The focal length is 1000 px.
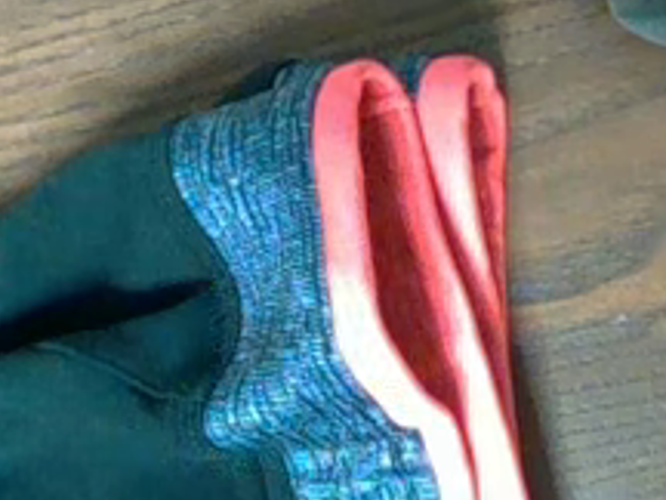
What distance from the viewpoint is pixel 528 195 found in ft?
0.822

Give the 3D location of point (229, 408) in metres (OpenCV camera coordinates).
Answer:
(-0.023, 0.035, 0.218)

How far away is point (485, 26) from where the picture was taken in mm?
253

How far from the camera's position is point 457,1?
0.255 metres

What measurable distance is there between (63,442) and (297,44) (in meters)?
0.117

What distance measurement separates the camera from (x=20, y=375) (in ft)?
0.794

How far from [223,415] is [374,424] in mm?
34

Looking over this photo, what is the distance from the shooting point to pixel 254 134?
20.2 centimetres

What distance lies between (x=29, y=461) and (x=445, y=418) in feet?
0.357

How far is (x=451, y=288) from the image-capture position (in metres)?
0.220

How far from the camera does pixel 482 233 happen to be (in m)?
0.231

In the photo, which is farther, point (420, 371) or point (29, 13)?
point (29, 13)

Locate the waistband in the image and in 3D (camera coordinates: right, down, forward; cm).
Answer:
(356, 405), at (0.5, 3.3, 20.7)

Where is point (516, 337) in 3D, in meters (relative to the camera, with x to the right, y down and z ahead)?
(0.045, 0.022, 0.250)

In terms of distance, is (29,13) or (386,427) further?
(29,13)

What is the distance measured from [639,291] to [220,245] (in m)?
0.104

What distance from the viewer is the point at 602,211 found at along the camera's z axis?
0.812ft

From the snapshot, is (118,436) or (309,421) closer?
(309,421)
